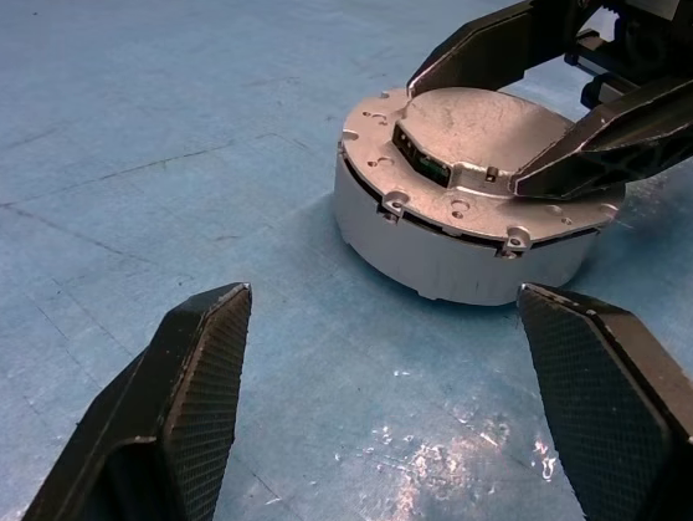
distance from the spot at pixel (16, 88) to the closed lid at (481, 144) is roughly 234 mm
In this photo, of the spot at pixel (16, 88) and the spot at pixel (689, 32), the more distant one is the spot at pixel (16, 88).
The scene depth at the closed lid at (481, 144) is 153 mm.
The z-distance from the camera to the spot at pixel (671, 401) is 63 mm.
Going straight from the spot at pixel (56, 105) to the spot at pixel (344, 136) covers 161 mm.
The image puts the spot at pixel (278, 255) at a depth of 172 mm.
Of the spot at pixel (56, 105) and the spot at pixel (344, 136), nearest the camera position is the spot at pixel (344, 136).
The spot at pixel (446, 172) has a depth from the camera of 146 mm.
